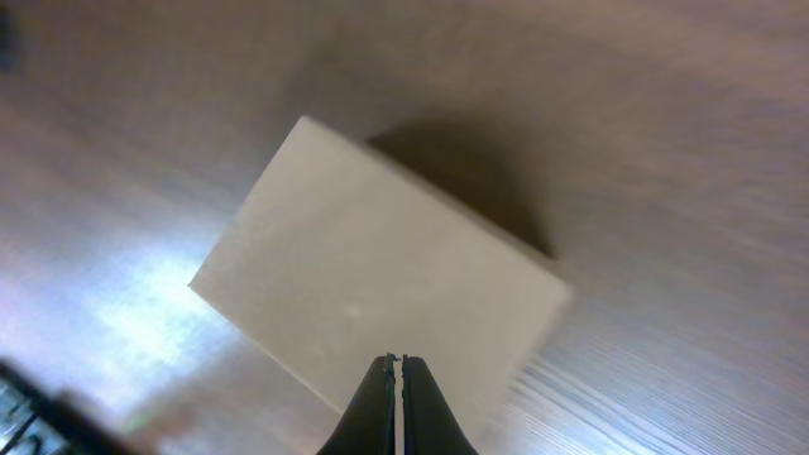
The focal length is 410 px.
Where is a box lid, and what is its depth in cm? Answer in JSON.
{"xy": [368, 271], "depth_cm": 25.5}
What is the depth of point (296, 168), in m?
0.268
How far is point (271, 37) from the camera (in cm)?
38.1
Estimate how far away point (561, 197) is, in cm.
31.5
